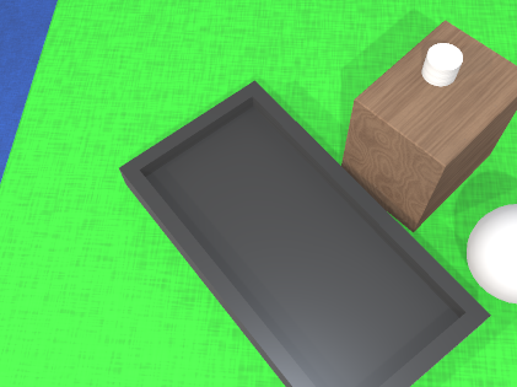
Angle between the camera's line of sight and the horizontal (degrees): 61 deg
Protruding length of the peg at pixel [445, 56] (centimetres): 1.0 cm
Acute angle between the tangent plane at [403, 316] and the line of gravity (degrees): 90 deg
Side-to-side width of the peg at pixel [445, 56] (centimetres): 1.4 cm
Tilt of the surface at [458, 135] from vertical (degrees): 90 deg
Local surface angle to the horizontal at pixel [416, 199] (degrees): 90 deg
